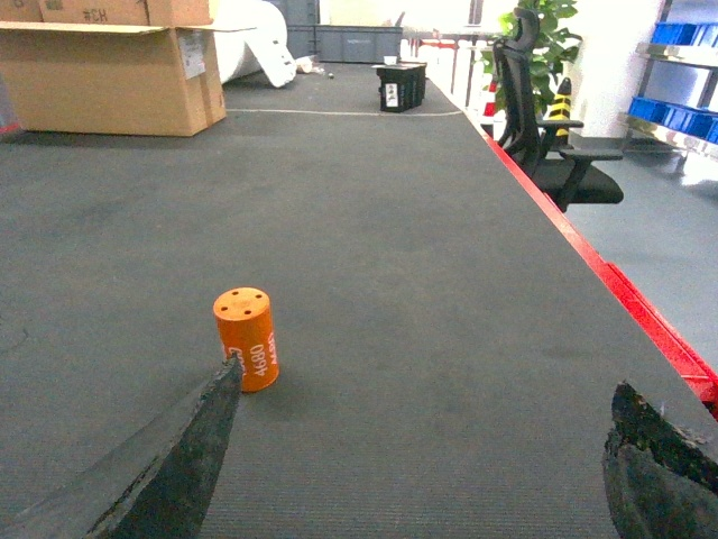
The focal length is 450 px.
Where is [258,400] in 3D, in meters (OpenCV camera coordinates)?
(-0.091, 0.101, 0.379)

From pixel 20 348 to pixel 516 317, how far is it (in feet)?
1.638

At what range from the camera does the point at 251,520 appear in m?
0.294

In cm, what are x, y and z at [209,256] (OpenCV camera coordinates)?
(-20.9, -3.1, 59.8)

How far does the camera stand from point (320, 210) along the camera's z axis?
0.749m

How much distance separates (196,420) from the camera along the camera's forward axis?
81mm

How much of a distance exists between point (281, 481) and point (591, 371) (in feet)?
0.967

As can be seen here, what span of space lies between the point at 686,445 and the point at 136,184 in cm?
92.6

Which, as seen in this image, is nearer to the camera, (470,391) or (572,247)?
(470,391)

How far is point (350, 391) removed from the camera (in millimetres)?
390

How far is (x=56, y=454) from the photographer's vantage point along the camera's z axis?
0.332 meters

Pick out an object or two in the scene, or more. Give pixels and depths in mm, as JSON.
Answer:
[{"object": "dark mat", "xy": [370, 225], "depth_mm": 703}]

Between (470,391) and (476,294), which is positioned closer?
(470,391)

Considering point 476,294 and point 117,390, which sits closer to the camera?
point 117,390

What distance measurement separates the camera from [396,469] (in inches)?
12.87

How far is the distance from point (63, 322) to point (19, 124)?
0.975 metres

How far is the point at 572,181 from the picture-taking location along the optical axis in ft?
6.173

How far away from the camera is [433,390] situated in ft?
1.290
